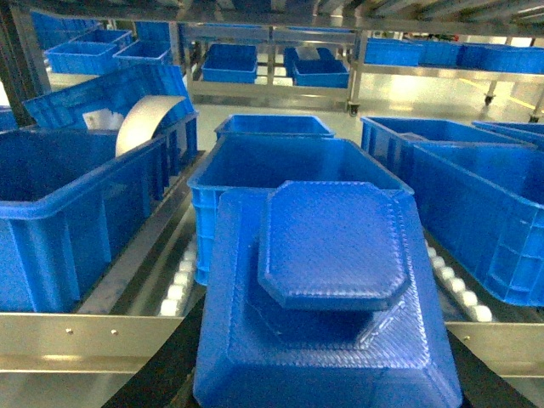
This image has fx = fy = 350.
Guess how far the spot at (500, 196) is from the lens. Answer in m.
0.516 m
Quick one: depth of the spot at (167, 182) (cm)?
89.9 cm
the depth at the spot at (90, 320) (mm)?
430 mm
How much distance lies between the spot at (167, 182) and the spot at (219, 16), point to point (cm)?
54.4 cm
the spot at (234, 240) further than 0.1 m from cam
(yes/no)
No
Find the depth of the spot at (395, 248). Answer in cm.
6.2 cm
